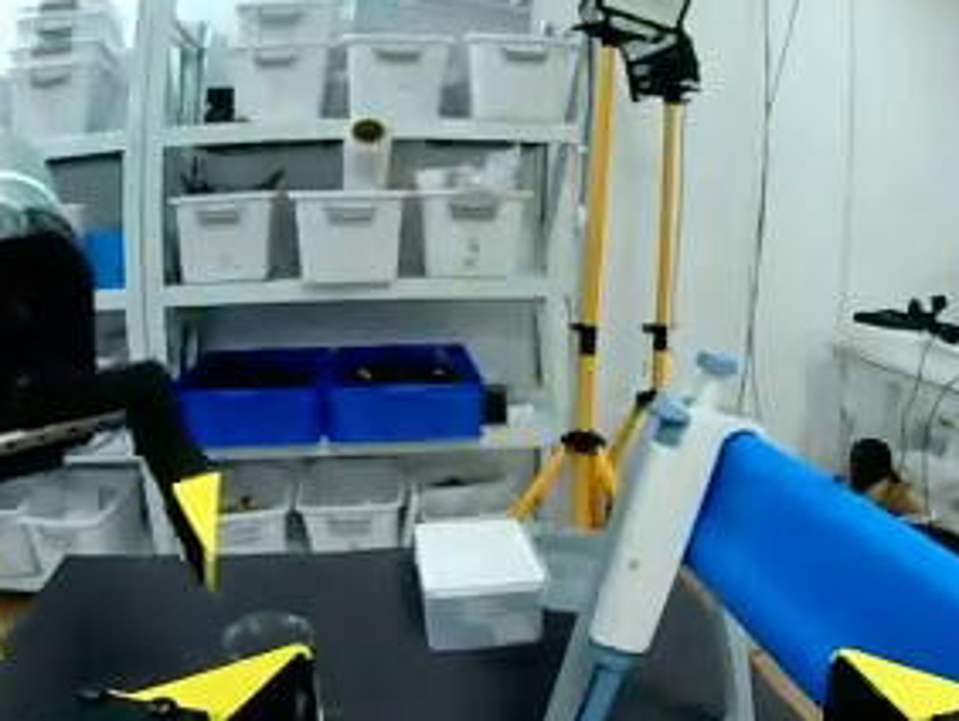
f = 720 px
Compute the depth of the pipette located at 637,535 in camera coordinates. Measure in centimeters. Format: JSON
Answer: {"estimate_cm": 31.6}
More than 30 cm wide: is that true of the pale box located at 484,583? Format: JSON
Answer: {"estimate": false}
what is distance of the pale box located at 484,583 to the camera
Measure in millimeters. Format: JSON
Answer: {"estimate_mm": 586}
